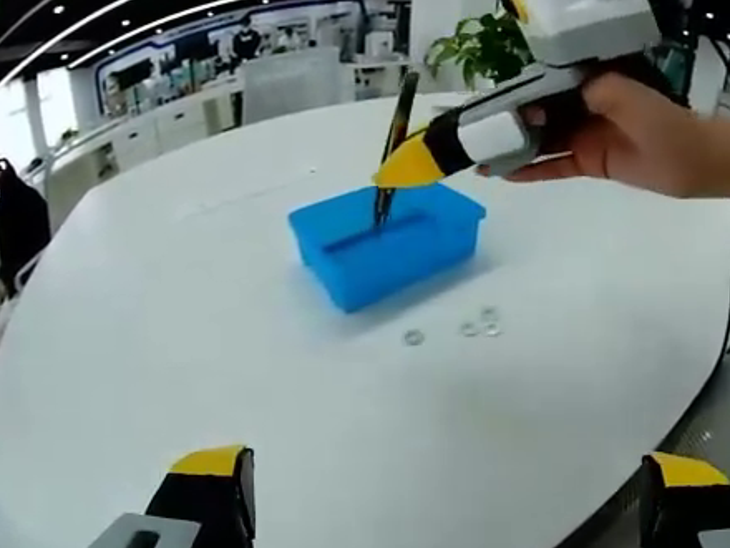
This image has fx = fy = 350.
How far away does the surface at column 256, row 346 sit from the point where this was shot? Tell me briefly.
Close to 11.5 in.
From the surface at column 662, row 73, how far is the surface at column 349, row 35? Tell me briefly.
About 136.9 in apart.
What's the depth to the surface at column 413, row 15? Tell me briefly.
Roughly 112.0 in from the viewpoint.
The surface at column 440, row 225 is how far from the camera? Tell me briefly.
15.9 in, roughly.
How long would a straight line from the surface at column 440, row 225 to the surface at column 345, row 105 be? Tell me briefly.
Roughly 31.7 in.
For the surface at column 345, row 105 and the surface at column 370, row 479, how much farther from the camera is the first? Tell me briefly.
About 33.0 in.
